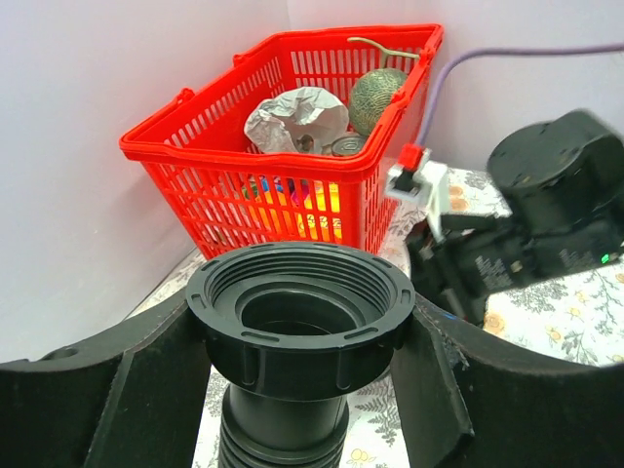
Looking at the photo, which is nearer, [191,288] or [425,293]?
[191,288]

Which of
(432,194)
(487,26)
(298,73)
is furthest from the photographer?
(298,73)

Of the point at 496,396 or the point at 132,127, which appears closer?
the point at 496,396

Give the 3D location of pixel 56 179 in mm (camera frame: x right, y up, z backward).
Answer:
(-306, 71, -467)

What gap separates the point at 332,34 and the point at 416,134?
235mm

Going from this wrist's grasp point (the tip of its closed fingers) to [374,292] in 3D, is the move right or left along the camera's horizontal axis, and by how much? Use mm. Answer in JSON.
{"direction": "right", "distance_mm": 26}

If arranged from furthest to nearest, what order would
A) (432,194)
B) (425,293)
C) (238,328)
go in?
1. (425,293)
2. (432,194)
3. (238,328)

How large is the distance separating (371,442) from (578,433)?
1.278ft

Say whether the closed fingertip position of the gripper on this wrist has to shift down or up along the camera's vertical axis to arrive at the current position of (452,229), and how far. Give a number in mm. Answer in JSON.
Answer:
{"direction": "up", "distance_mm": 25}

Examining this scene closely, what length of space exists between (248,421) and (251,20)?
721mm

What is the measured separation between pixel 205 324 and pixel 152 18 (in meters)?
0.569

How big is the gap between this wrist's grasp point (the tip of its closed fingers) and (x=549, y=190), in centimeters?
18.0

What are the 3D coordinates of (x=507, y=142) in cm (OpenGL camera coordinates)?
(14.1, 6.6, -26.3)

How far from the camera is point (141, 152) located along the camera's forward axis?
44.6 cm

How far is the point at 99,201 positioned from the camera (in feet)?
1.709

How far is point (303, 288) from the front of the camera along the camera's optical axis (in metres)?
0.143

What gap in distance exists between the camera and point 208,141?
0.592 meters

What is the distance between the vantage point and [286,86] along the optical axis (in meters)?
0.772

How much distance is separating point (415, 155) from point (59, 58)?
1.392 ft

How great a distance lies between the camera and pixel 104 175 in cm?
52.1

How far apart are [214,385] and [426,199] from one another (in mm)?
335

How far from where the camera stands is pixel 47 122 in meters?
0.445

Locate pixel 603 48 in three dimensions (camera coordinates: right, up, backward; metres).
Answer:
(0.430, 0.272, -0.545)

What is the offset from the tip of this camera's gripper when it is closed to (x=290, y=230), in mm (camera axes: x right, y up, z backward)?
(-16, 26, -317)

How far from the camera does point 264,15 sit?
706 mm

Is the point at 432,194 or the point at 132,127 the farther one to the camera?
the point at 132,127

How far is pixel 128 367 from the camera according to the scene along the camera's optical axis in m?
0.073
